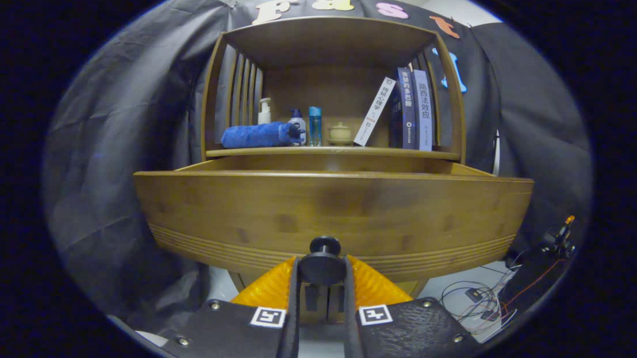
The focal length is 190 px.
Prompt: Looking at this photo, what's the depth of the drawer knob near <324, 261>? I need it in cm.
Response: Approximately 11.3 cm.

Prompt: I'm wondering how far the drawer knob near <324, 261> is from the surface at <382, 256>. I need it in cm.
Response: It comes to 6.3 cm.

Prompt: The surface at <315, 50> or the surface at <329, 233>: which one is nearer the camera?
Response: The surface at <329, 233>, I think.

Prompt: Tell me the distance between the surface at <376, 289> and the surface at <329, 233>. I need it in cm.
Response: The distance is about 6.7 cm.

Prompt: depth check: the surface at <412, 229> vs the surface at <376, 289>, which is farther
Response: I think the surface at <412, 229>.

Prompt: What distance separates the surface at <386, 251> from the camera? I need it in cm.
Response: Maybe 14.4 cm.

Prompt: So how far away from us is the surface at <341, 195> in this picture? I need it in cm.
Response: Roughly 13.7 cm.

